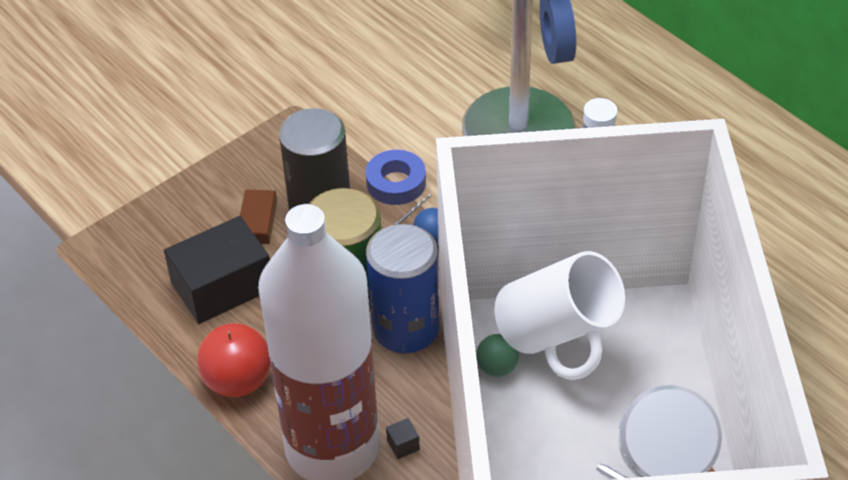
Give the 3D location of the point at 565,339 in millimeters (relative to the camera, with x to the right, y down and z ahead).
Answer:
(130, 91, 1415)

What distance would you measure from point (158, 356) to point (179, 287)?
7.4cm

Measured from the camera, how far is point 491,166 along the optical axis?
4.571 feet

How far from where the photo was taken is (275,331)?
49.19 inches

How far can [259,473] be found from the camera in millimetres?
2449

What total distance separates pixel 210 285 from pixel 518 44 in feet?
1.318

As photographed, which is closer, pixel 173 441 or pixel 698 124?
pixel 698 124

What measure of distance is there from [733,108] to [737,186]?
39.9 centimetres

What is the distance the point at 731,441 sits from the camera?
1.395m

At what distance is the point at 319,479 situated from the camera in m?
1.394

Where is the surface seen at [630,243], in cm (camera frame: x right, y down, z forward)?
(19.9, 0.3, 148.8)

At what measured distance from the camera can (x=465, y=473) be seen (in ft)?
4.177

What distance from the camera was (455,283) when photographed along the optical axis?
1.266m

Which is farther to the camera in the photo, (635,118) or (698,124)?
(635,118)

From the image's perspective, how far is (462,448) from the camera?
4.248 feet

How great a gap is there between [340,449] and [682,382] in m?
0.339

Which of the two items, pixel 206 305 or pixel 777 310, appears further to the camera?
pixel 206 305
